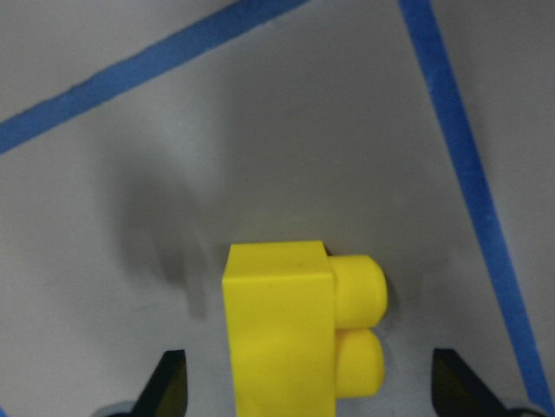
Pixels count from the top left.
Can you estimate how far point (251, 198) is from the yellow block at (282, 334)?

approx. 48 millimetres

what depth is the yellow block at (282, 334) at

approx. 130 millimetres

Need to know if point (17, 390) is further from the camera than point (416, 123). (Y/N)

Y

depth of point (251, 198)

approx. 144 millimetres

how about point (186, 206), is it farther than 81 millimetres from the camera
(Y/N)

Y

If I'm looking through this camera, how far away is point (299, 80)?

approx. 132 millimetres

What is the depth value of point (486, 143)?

approx. 138 millimetres

